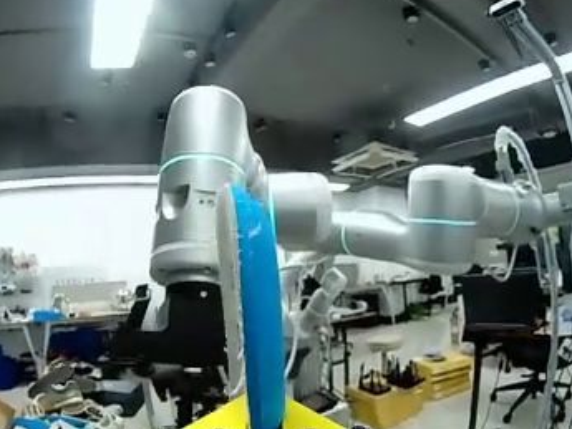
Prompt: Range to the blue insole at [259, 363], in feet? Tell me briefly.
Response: Somewhere near 0.3 ft.

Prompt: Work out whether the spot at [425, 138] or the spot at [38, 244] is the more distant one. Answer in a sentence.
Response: The spot at [425, 138] is further away.

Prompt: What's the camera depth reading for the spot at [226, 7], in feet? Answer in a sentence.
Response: The camera is 8.8 ft from the spot at [226, 7].

